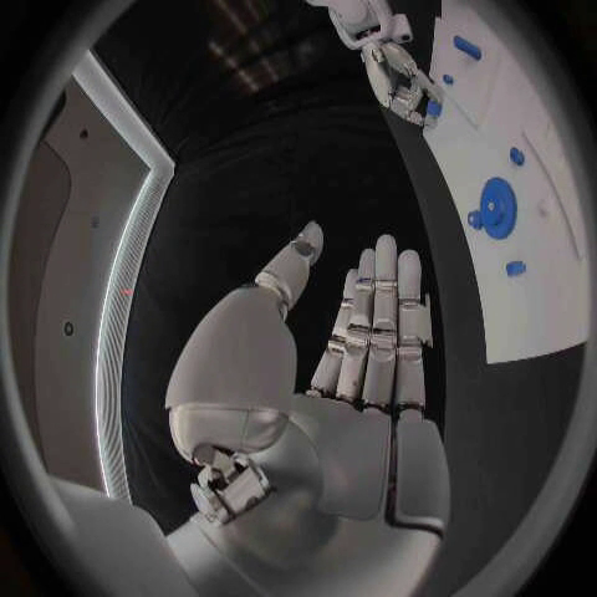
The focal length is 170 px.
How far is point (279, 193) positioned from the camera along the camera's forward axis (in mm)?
812

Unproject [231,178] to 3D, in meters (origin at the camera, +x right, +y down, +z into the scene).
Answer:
(-0.463, -0.644, 0.976)

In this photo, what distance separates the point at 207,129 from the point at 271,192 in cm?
119.1

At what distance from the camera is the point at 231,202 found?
0.901 meters

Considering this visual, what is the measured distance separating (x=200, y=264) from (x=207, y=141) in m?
1.258

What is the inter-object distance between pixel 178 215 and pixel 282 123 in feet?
3.118

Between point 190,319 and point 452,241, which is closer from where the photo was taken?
point 452,241

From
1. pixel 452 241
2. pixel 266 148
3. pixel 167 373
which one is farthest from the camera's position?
pixel 266 148

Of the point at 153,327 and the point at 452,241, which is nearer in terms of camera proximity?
the point at 452,241

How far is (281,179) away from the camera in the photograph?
836 mm

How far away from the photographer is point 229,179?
97.8cm

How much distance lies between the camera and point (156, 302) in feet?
2.793

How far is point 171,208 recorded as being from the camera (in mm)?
1108

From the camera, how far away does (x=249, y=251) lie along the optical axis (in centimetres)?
76.1

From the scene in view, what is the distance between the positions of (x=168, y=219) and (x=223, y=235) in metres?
0.729

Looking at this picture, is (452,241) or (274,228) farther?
(274,228)

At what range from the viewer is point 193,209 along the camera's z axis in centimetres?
99.7

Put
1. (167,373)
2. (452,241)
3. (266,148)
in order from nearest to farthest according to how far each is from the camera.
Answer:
(452,241), (167,373), (266,148)

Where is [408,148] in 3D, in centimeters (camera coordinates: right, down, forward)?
(30.7, -34.5, 35.8)

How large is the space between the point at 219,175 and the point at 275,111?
2.062 feet

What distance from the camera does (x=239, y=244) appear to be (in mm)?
791

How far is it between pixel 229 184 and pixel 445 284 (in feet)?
3.871

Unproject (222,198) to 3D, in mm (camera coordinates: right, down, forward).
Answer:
(-503, -510, 941)
